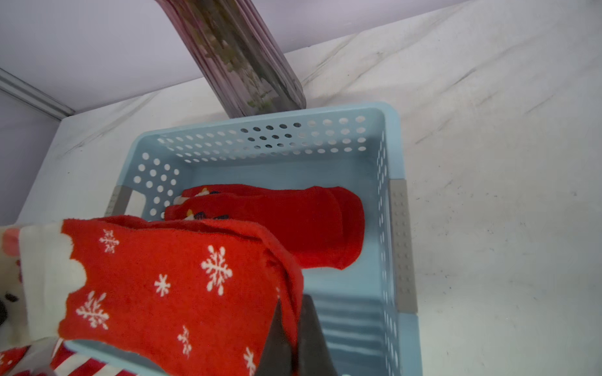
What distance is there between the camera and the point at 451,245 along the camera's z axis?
212mm

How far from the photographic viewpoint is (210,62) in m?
0.195

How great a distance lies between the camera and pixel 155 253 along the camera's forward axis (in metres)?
0.136

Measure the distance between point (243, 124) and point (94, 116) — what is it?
472 mm

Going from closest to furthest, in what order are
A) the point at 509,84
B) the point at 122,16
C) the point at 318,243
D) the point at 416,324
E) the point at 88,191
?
the point at 416,324
the point at 318,243
the point at 509,84
the point at 122,16
the point at 88,191

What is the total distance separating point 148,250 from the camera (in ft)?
0.449

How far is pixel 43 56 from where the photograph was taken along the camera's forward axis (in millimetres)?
394

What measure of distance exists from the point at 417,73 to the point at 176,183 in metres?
0.348

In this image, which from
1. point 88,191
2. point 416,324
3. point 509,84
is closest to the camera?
point 416,324

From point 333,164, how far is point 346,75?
0.132m

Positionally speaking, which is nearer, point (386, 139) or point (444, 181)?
point (386, 139)

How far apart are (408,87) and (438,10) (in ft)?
0.420

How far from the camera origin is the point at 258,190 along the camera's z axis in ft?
0.884

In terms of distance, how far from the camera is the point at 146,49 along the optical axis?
378 millimetres

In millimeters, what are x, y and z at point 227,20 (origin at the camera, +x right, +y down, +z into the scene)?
(-59, -125, 171)

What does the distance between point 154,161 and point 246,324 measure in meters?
0.246

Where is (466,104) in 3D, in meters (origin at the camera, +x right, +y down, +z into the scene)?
(0.186, -0.088, 0.251)

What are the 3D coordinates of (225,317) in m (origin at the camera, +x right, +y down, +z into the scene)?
(-0.042, 0.067, 0.122)

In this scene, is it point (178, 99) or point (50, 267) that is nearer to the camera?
point (50, 267)

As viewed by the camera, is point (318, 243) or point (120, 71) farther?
point (120, 71)

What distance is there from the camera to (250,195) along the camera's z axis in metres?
0.264

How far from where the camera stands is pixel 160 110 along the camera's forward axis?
15.83 inches

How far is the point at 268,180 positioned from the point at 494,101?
0.875 ft
